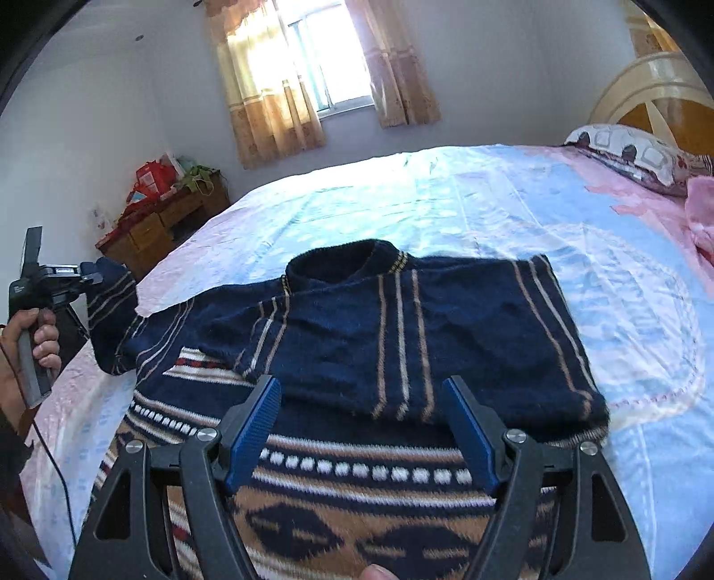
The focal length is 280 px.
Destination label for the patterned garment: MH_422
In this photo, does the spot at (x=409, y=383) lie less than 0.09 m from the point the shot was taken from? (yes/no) No
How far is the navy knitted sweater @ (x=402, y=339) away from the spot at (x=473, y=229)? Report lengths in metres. 0.229 m
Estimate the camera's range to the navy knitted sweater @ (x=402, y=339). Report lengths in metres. 0.221 m
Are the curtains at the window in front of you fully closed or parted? The curtains are parted, letting daylight in.
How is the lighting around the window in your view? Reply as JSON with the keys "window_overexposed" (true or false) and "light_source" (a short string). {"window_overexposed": true, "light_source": "daylight through the window"}
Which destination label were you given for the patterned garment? MH_422
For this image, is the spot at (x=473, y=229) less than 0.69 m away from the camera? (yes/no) Yes
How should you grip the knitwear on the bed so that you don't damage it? Gently, without snagging or stretching the knit
